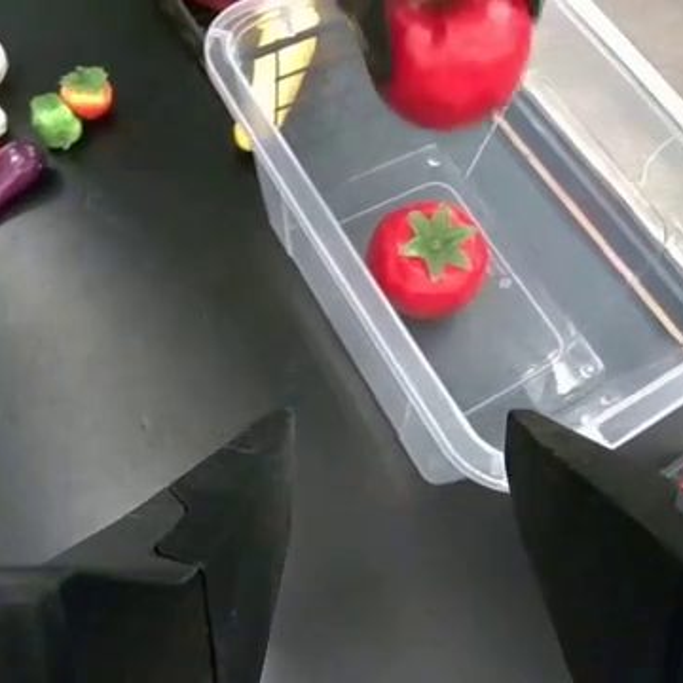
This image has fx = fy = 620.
Question: Which of the red tomato at pixel (429, 255) or the fruit at pixel (84, 92) would a right-to-left scan of the image pass over second?
(A) the fruit
(B) the red tomato
Answer: (A) the fruit

Question: After rotating this photo by 180 degrees, is the red tomato at pixel (429, 255) to the left or right of the fruit at pixel (84, 92)?
(A) right
(B) left
Answer: (B) left

